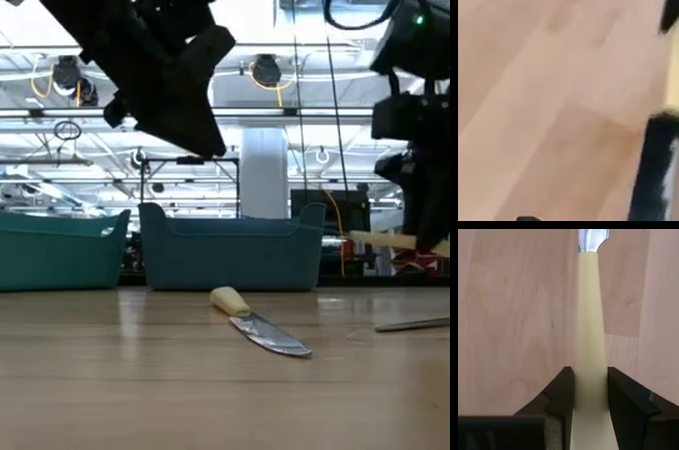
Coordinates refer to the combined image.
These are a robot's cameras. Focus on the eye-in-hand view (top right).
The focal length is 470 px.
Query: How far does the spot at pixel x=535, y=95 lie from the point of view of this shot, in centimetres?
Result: Somewhere near 31.0 cm.
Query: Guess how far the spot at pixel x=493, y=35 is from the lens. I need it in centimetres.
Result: Estimated at 34.0 cm.
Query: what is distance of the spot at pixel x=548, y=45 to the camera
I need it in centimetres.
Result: Roughly 33.7 cm.
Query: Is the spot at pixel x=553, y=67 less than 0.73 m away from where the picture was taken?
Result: Yes.
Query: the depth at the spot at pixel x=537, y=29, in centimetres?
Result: About 34.6 cm from the camera.
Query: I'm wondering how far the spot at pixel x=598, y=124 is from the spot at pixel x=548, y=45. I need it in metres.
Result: That's roughly 0.071 m.
